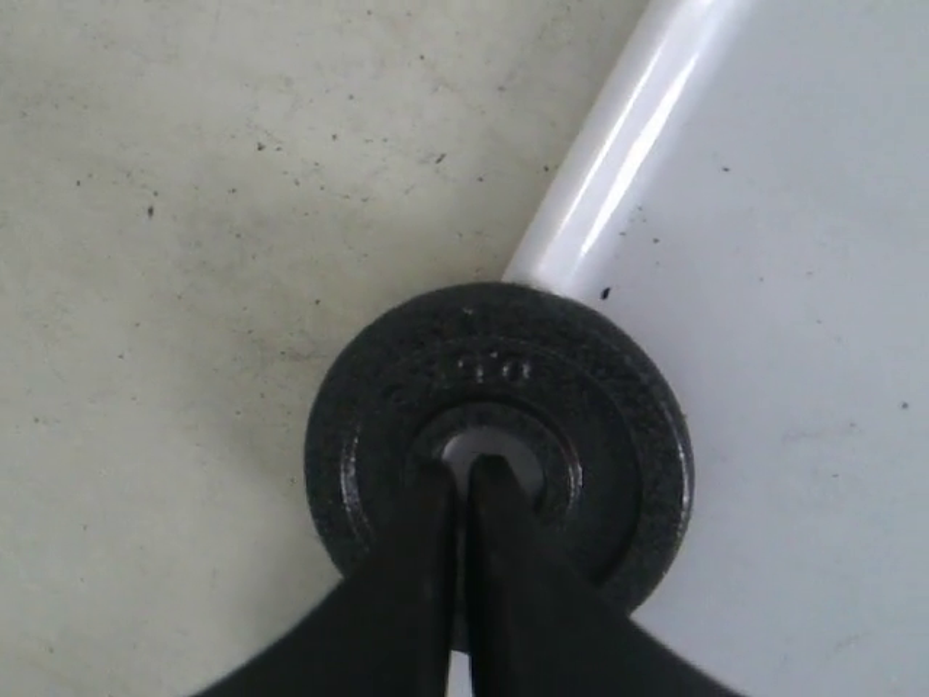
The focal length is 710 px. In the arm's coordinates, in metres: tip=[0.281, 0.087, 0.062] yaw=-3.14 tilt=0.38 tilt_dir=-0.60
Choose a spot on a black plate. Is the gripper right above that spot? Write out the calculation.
Black plate: at (581, 394)
Spot straight below the gripper: (517, 429)
Error right in the picture ≈ 0.014 m
Error up in the picture ≈ 0.009 m
Picture right, in the arm's axes = (cos(yaw), sin(yaw)) = (cos(-3.14), sin(-3.14)) = (-1.000, -0.002)
Picture up, in the arm's axes = (-sin(yaw), cos(yaw)) = (0.002, -1.000)
Move = error right * picture right + error up * picture up = 0.014 * (-1.000, -0.002) + 0.009 * (0.002, -1.000) = (-0.014, -0.009) m
New position = tip + move = (0.281, 0.087) + (-0.014, -0.009) = (0.267, 0.078) m
Distance to move = sqrt((-0.014)^2 + (-0.009)^2) = 0.017 m
Lined up (within 0.02 m)? 0.017 < 0.02, so yes
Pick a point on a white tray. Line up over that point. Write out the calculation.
White tray: at (813, 262)
Spot straight below the gripper: (517, 429)
Error right in the picture ≈ 0.062 m
Error up in the picture ≈ 0.039 m
Picture right, in the arm's axes = (cos(yaw), sin(yaw)) = (cos(-3.14), sin(-3.14)) = (-1.000, -0.002)
Picture up, in the arm's axes = (-sin(yaw), cos(yaw)) = (0.002, -1.000)
Move = error right * picture right + error up * picture up = 0.062 * (-1.000, -0.002) + 0.039 * (0.002, -1.000) = (-0.062, -0.039) m
New position = tip + move = (0.281, 0.087) + (-0.062, -0.039) = (0.219, 0.048) m
Distance to move = sqrt((-0.062)^2 + (-0.039)^2) = 0.073 m
Lined up to begin with (within 0.02 m)? 0.073 >= 0.02, so no
